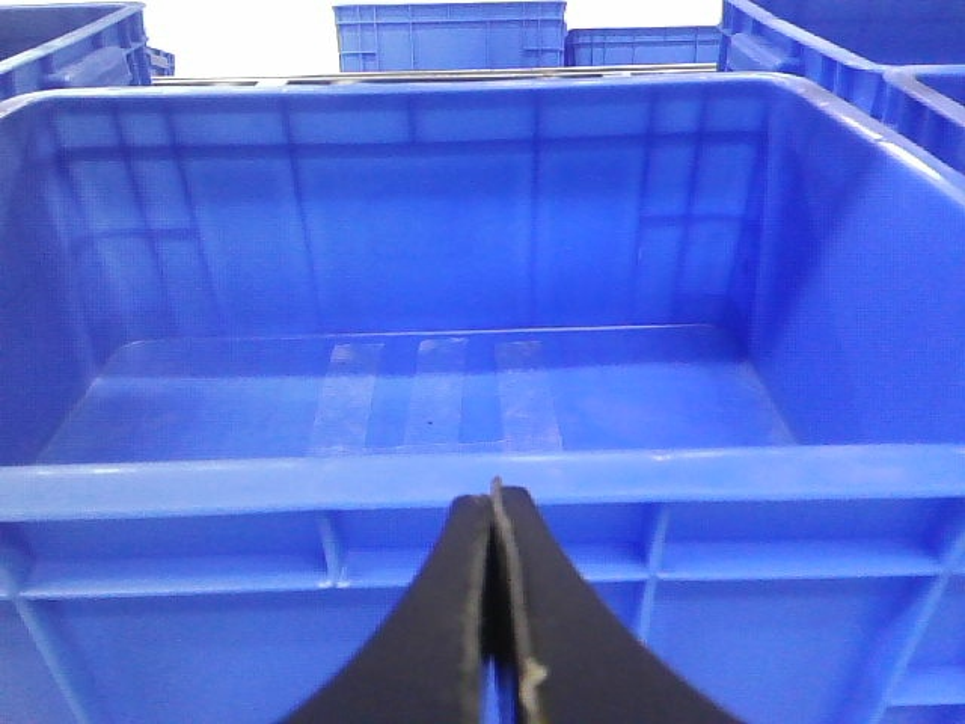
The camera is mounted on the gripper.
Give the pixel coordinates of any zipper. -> Zipper not found.
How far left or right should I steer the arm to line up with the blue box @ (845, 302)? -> Right 0.156 metres.
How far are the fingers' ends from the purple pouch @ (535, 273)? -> Not in the image.
